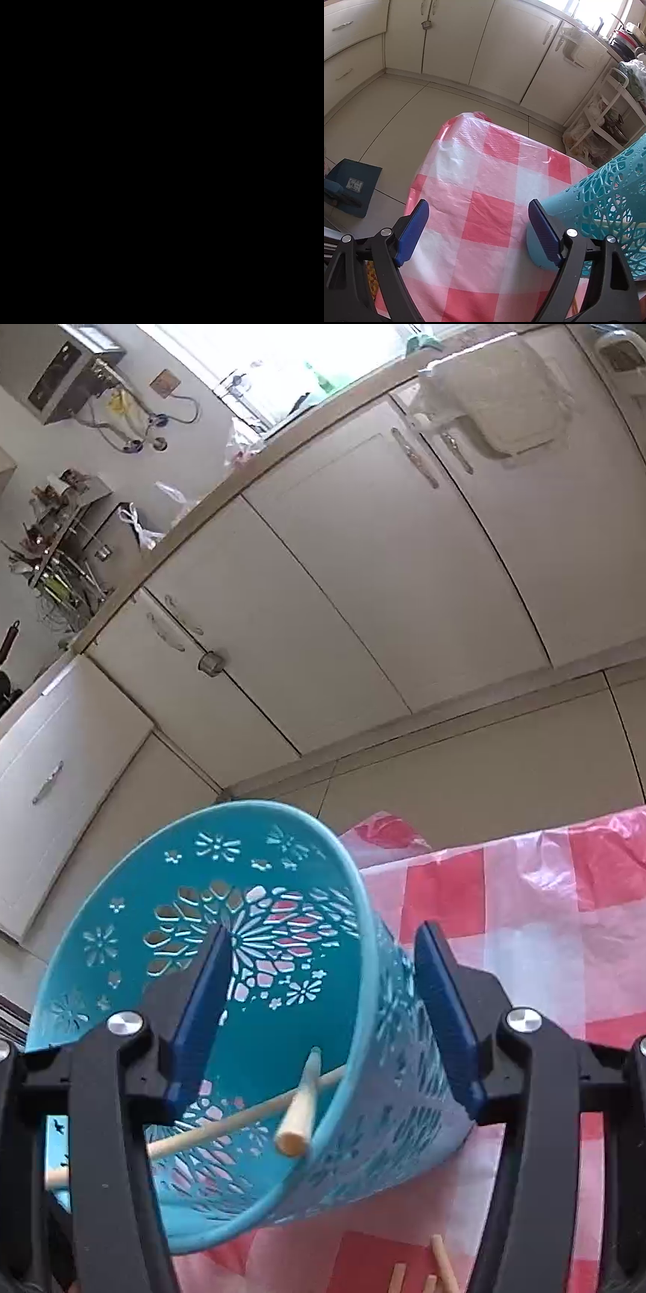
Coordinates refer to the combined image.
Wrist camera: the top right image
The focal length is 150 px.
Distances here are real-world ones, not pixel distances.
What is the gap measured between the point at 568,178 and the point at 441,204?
0.21 m

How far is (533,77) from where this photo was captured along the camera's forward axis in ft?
2.60

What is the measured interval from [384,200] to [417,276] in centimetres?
51.3

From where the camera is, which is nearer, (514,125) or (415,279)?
(415,279)

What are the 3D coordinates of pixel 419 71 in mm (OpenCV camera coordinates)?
(-457, -645, 882)

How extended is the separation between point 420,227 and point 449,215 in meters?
0.06

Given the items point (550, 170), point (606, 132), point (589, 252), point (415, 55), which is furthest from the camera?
point (415, 55)

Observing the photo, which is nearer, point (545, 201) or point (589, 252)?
point (589, 252)

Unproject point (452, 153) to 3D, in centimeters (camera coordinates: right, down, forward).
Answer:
(-4.0, -0.9, 18.6)

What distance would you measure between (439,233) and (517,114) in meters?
1.02

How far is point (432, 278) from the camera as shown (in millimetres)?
106

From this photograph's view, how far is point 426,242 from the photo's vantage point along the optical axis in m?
0.12

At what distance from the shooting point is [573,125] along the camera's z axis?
0.85 m

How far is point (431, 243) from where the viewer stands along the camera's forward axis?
0.12 meters

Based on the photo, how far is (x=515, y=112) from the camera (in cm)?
102.8

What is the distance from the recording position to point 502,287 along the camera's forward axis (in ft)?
0.39

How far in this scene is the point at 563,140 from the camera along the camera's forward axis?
0.91 metres
